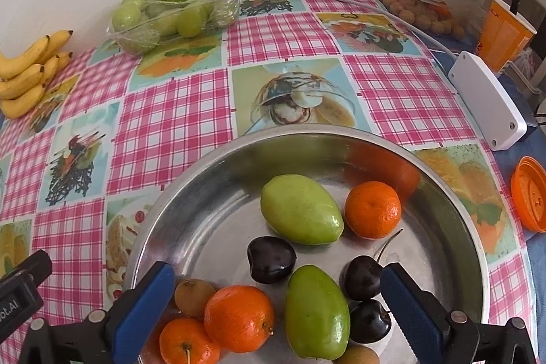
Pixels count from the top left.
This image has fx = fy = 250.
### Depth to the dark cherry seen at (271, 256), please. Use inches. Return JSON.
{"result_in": 5.5}

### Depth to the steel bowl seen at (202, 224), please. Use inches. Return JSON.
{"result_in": 6.5}

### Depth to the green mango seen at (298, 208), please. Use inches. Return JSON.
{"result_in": 5.5}

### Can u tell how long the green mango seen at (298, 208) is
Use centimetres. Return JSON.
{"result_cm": 5.3}

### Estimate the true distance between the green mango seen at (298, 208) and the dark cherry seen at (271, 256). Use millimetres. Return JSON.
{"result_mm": 32}

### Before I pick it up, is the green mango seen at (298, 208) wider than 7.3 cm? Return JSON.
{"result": false}

